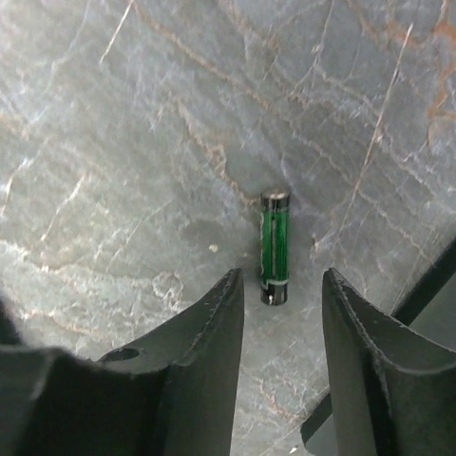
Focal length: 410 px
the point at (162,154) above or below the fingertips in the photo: above
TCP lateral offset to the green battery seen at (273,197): left by 0.3 cm
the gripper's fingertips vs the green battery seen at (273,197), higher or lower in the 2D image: lower
